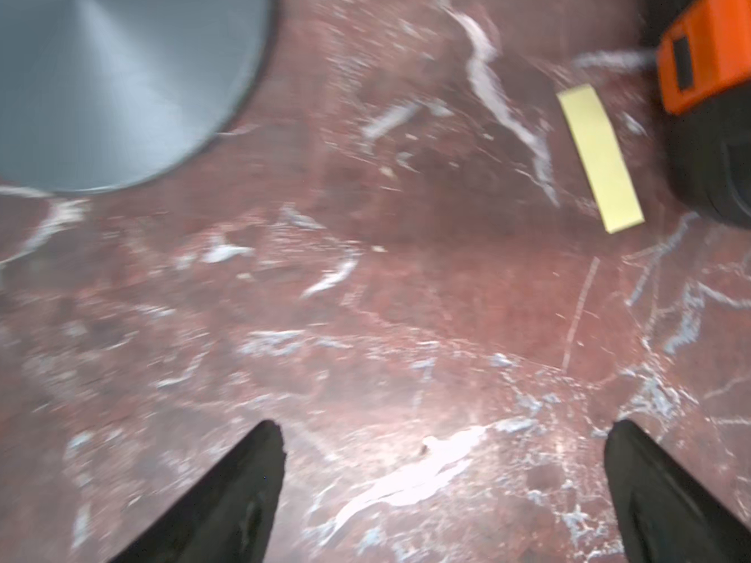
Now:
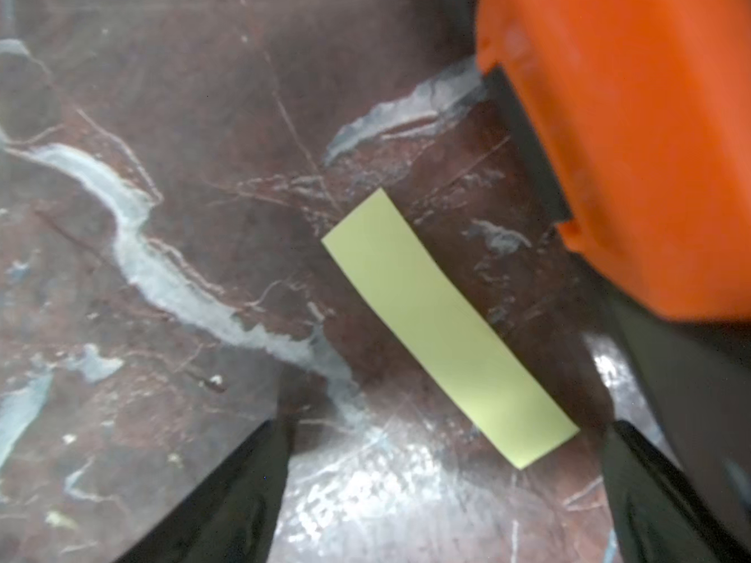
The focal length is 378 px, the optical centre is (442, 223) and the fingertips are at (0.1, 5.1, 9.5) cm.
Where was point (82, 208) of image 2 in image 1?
[465, 44]
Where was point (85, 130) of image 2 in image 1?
[480, 15]
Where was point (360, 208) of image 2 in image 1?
[579, 89]
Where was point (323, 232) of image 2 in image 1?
[559, 92]
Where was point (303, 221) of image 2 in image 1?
[553, 85]
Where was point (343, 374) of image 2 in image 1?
[545, 157]
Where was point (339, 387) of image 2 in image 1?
[541, 162]
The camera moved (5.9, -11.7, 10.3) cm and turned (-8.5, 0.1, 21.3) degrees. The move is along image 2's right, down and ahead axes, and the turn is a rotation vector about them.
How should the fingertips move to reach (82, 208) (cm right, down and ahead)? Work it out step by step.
Match in image 1: (465, 44)
Lens distortion: small
Without the rotation = (465, 44) rotated by (8.5, -0.1, -21.3) degrees = (383, -25)
Parallax in x = 383 − 82 = 301 px
Pixels from centre = 383 − 442 = -59 px
Depth = (focal length × move right − pixels from centre × move ahead) / parallax = (378 × 5.9 − (-59) × 10.3) / 301 = (2230.2 − (-607.7)) / 301 = 2837.9 / 301 = 9.4 cm
Right of the camera = (x − centre x) × depth / focal length = (82 − 442) × 9.4 / 378 = -9.0 cm
Down from the camera = (y − centre y) × depth / focal length = (208 − 223) × 9.4 / 378 = -0.4 cm
From the fingertips = (right, down, depth) − fingertips = (-9.0, -0.4, 9.4) − (0.1, 5.1, 9.5) = (-9.1, -5.5, -0.1) cm
Between the fingers? no
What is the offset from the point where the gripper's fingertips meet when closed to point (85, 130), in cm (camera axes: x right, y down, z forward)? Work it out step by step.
Match in image 1: (480, 15)
Lens distortion: small
Without the rotation = (480, 15) rotated by (8.5, -0.1, -21.3) degrees = (386, -63)
Parallax in x = 386 − 85 = 301 px
Pixels from centre = 386 − 442 = -56 px
Depth = (focal length × move right − pixels from centre × move ahead) / parallax = (378 × 5.9 − (-56) × 10.3) / 301 = (2230.2 − (-576.8)) / 301 = 2807 / 301 = 9.3 cm
Right of the camera ≈ -8.8 cm
Down from the camera ≈ -2.1 cm
From the fingertips = (right, down, depth) − fingertips = (-8.8, -2.1, 9.3) − (0.1, 5.1, 9.5) = (-8.9, -7.2, -0.2) cm
Between the fingers? no
